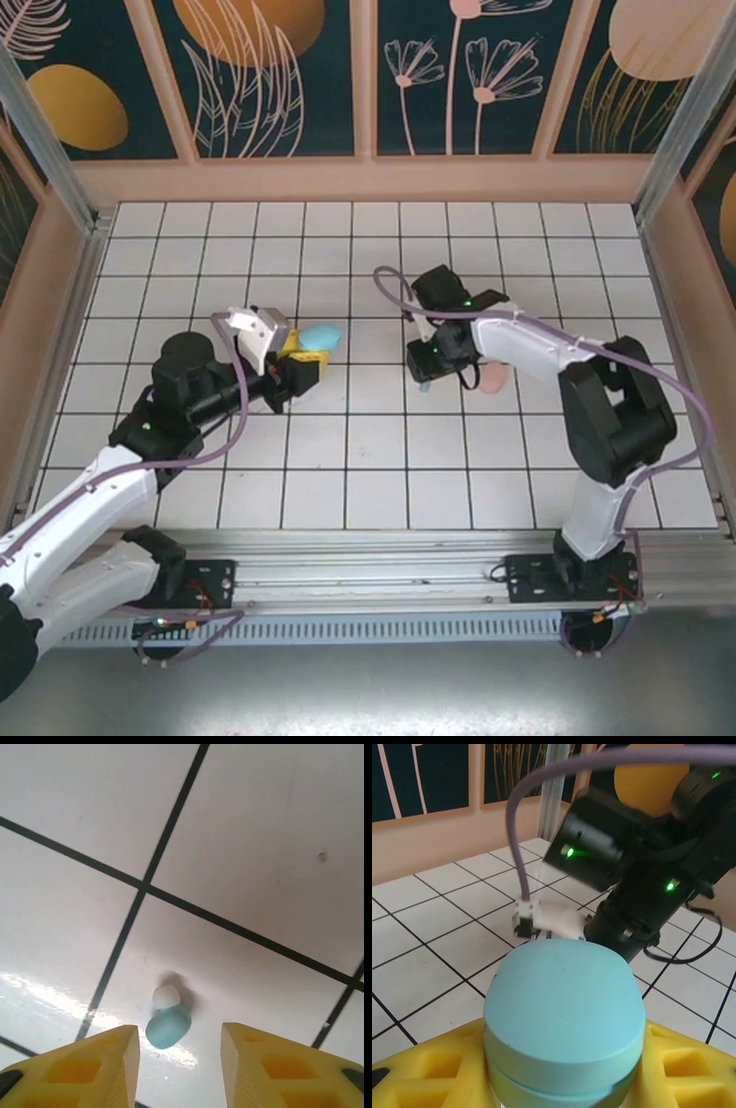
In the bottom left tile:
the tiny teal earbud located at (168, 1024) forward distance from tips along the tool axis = 3 cm
